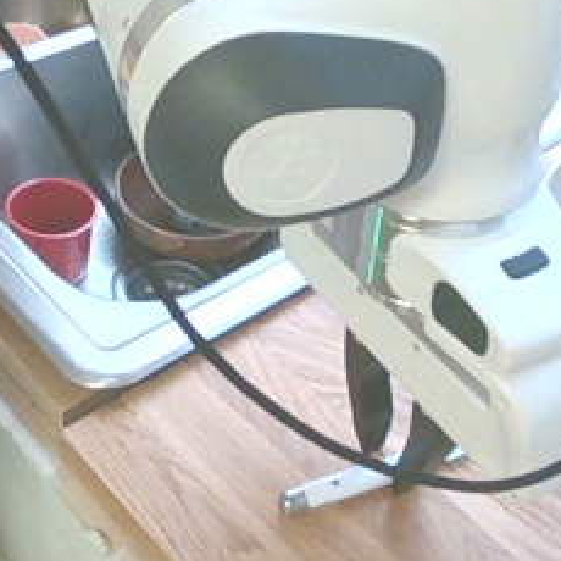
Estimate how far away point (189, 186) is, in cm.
34.5
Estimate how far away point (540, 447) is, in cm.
39.0
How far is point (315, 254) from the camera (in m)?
0.518
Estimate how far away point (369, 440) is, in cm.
55.9
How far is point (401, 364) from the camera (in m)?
0.467
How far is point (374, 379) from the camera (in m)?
0.528
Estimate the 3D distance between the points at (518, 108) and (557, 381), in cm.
11.4
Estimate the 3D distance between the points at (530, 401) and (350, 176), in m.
0.125
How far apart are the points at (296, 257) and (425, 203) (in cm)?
16.2
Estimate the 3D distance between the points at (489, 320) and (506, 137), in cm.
7.1
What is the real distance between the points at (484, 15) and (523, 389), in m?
0.151
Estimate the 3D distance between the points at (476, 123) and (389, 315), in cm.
13.8
